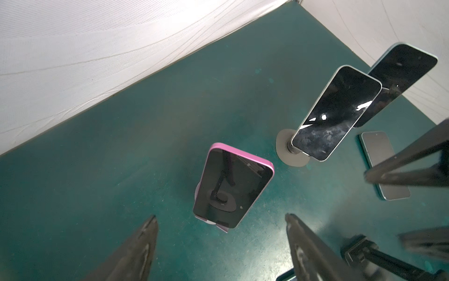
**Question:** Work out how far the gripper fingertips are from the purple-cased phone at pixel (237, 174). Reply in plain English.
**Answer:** Close to 2.9 in.

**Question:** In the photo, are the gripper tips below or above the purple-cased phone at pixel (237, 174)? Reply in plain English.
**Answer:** The gripper tips appear below the purple-cased phone at pixel (237, 174) in the photo.

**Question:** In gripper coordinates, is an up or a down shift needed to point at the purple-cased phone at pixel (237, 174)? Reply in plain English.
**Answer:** It's down in the gripper's frame.

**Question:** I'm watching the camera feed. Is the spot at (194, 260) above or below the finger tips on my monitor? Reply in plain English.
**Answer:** In the 2D image, the spot at (194, 260) is below the finger tips.

